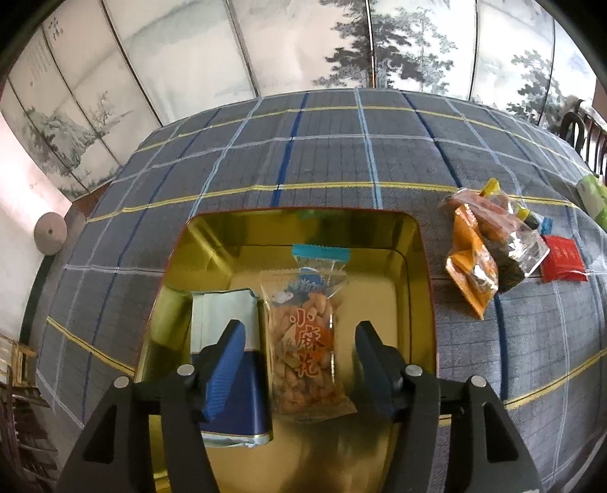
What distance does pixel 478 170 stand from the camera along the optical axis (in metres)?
0.22

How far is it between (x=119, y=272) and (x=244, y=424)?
0.24m

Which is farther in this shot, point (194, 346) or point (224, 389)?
point (194, 346)

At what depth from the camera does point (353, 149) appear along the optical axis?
0.27 m

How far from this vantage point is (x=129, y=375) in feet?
0.53

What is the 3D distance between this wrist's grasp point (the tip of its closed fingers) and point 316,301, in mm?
20

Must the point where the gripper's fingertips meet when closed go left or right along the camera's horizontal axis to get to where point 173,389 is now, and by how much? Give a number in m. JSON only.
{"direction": "left", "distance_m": 0.041}

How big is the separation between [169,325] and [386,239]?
18.1cm

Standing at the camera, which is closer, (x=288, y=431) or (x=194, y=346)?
(x=288, y=431)

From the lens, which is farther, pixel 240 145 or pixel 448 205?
pixel 240 145

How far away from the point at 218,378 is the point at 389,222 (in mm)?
140

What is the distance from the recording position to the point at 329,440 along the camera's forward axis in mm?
122

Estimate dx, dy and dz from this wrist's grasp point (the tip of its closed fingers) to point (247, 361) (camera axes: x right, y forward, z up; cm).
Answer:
(-3.5, 1.4, -3.3)

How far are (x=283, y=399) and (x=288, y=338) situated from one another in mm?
39

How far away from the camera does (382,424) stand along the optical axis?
0.398ft

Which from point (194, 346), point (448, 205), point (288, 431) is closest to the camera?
point (288, 431)

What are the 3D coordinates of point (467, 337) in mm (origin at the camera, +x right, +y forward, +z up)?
(127, 136, -57)

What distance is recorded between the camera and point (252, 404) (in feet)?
0.42

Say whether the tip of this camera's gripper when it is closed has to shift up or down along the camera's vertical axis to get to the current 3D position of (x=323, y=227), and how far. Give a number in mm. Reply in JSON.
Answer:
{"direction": "up", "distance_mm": 60}

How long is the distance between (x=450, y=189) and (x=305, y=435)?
0.882 ft

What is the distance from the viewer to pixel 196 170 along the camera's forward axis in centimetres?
30.5

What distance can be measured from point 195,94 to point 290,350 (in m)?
1.11

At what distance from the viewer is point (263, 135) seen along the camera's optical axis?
12.61 inches

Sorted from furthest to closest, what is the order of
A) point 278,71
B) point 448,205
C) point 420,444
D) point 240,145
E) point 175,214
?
point 278,71 > point 240,145 > point 175,214 > point 448,205 > point 420,444

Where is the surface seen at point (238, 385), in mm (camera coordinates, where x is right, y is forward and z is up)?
(-41, 136, -82)

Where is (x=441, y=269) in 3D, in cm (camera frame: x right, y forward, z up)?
(11.8, 16.8, -0.6)

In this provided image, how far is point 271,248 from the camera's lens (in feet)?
0.67
